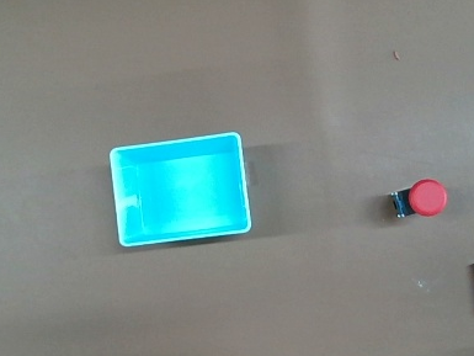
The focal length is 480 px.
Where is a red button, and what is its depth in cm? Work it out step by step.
Location: (429, 196)
Edges: (415, 184), (441, 210)
Apparent size = sqrt((441 - 415)**2 + (210 - 184)**2) = 37 px
True size ~ 3.7 cm
Distance from the camera = focal length * true size / apparent size = 480 * 3.7 / 37 = 48.0 cm
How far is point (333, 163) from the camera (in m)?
0.57
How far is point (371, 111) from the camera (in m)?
0.57
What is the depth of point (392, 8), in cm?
57.5
